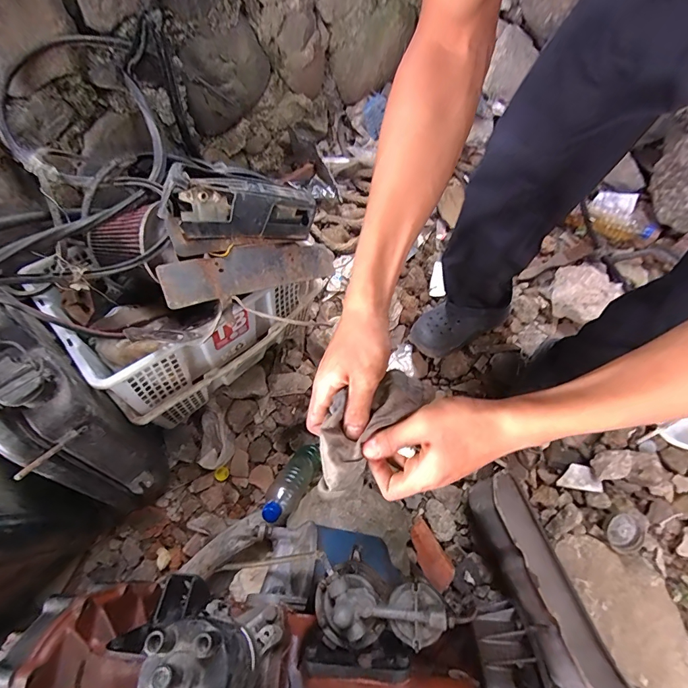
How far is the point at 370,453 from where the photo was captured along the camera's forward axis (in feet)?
1.05

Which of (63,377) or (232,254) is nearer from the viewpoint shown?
(63,377)

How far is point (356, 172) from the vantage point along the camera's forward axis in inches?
46.01

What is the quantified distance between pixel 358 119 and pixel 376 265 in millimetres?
989

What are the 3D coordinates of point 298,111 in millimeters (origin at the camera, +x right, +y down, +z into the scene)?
(-125, -643, 1055)

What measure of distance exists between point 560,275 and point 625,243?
22.4cm

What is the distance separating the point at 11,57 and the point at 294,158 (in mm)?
642

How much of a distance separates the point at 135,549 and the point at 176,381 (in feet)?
1.38

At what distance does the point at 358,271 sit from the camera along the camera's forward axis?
0.34 metres

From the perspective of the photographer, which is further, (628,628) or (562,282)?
(562,282)

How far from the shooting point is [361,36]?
102.4 centimetres

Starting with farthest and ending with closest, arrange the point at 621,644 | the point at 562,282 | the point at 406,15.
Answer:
the point at 406,15
the point at 562,282
the point at 621,644

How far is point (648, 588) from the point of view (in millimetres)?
766

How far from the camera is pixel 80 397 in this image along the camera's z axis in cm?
54.6

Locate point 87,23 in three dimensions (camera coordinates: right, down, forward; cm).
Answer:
(-45.4, -56.7, 67.3)

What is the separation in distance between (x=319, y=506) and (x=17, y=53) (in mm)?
906

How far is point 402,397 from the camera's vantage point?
34.7 centimetres

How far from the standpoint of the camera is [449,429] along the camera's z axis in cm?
29.8

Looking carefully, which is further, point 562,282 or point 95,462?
point 562,282

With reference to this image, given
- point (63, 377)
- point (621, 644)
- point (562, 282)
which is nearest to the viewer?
point (63, 377)

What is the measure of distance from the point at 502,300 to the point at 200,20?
2.858ft

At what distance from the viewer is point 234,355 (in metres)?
0.81

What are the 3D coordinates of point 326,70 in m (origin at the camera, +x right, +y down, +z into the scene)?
(-0.048, -0.756, 1.053)
